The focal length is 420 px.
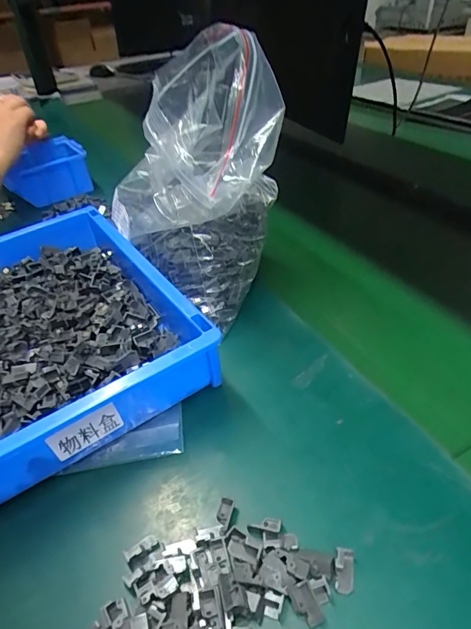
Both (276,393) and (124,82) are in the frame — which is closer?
(276,393)

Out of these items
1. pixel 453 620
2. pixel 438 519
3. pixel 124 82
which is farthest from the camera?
pixel 124 82

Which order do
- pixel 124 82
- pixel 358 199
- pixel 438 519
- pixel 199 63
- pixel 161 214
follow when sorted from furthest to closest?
pixel 124 82 → pixel 358 199 → pixel 199 63 → pixel 161 214 → pixel 438 519

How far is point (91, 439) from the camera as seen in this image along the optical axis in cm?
31.3

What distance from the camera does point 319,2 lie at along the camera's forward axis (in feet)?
1.898

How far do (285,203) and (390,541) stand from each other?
0.543 metres

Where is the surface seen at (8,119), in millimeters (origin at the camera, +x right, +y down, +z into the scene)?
(-351, -301, 653)

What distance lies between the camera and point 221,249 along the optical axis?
0.407 meters

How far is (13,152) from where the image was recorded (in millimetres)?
760

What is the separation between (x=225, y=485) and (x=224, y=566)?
0.054m

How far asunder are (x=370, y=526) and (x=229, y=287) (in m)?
0.238

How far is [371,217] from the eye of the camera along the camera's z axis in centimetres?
72.7

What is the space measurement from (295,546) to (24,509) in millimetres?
193

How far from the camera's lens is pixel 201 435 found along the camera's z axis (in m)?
0.334

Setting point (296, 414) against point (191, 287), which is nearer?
point (296, 414)

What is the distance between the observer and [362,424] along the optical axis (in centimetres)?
32.8

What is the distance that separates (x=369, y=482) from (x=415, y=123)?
2.501 feet

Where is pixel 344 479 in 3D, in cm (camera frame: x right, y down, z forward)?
(7.6, 11.5, 29.5)

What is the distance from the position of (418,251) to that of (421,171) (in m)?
0.124

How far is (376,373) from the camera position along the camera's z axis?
1.239 ft

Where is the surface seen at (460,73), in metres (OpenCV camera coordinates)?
(0.655, -0.699, 1.227)

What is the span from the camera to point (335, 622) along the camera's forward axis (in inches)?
9.24

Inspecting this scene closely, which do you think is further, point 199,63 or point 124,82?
point 124,82
